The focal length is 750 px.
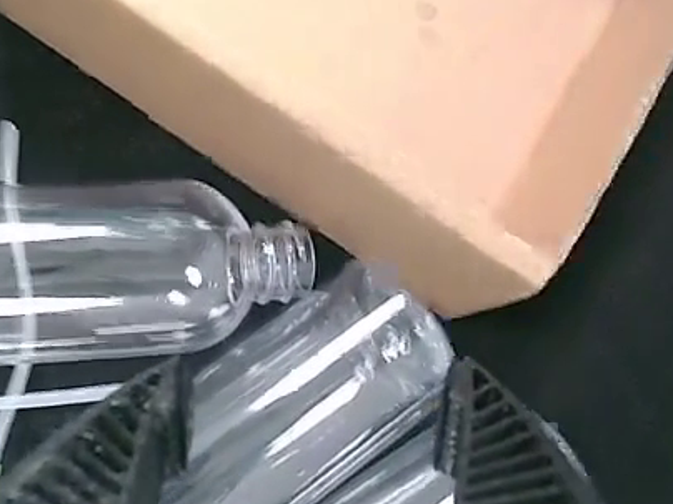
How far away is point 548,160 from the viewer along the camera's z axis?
0.217 metres

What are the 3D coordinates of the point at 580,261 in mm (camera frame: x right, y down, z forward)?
(72, 3, 235)

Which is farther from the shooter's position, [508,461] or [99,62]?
[99,62]

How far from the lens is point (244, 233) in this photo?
191mm

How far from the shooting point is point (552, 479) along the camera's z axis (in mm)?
103

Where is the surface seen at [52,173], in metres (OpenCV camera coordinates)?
(-0.078, -0.022, 0.201)

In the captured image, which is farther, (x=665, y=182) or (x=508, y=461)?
(x=665, y=182)

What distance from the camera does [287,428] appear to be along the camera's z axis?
0.186 meters

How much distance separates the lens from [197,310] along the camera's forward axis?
184 mm

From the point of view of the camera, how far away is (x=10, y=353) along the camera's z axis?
173 millimetres

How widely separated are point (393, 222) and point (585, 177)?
0.154 feet

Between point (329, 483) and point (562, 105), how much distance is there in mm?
130

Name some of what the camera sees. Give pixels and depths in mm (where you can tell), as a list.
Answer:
- open cardboard box (234, 107): 172 mm
- clear bottle (317, 423)

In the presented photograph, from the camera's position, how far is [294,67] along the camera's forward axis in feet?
0.733

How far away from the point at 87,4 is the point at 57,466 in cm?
11.1

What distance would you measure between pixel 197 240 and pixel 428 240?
56mm

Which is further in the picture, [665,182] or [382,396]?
[665,182]

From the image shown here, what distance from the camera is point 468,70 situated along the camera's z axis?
23.7 centimetres
